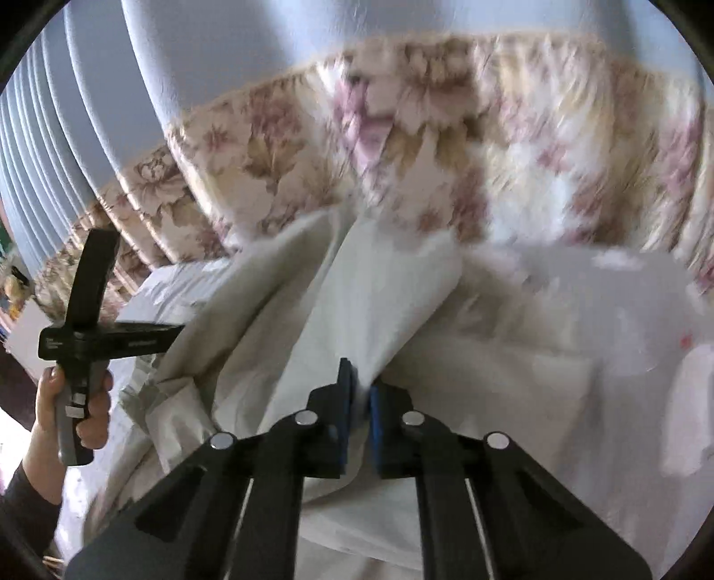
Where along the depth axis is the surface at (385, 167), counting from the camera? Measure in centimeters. 30.7 centimeters
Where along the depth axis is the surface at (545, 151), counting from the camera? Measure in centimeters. 22.9 centimeters
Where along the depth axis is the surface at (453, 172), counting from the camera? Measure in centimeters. 33.5 centimeters
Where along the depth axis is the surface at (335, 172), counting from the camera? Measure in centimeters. 40.1 centimeters
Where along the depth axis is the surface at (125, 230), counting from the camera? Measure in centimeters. 48.2 centimeters
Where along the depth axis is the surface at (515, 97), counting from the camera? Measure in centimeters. 21.4 centimeters
